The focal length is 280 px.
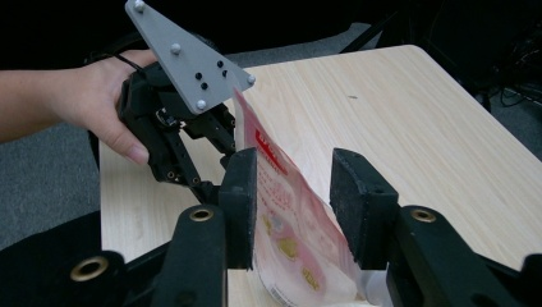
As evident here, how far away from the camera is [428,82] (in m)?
0.49

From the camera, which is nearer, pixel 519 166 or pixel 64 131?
pixel 519 166

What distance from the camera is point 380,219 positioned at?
0.08 meters

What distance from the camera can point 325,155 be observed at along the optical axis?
380 mm

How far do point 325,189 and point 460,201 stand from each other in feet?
0.59

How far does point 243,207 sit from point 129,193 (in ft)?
0.97

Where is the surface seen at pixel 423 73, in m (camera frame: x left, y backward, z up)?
(-0.282, -0.508, 0.146)

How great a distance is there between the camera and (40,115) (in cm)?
25.5

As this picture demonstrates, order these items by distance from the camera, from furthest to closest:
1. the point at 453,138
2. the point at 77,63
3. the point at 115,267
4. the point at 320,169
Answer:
the point at 77,63, the point at 453,138, the point at 320,169, the point at 115,267

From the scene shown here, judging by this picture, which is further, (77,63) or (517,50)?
(517,50)

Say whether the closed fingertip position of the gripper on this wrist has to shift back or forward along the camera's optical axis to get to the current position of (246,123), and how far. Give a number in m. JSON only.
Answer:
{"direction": "forward", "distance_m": 0.050}

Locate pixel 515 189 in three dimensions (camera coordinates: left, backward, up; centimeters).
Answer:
(-33.6, -37.8, -5.0)

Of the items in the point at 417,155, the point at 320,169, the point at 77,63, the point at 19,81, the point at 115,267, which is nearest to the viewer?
the point at 115,267

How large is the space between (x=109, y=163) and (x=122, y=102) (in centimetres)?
16.7

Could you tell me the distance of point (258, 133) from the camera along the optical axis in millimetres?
161

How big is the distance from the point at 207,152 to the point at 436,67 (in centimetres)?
45.8

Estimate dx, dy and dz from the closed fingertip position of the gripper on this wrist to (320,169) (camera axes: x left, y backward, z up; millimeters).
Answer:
(-56, -254, -15)

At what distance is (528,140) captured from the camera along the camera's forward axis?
51.25 inches

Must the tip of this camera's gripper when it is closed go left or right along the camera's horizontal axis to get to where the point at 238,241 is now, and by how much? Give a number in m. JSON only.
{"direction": "left", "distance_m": 0.018}

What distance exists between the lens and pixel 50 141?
1045mm

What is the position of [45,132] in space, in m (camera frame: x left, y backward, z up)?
(0.870, -1.064, 0.080)

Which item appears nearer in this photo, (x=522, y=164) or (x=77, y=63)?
(x=522, y=164)

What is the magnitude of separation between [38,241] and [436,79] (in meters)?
0.66

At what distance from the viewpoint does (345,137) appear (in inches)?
15.85

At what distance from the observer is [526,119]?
1.38 m

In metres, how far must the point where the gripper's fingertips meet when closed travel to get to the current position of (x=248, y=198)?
0.04

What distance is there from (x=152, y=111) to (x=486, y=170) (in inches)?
17.31
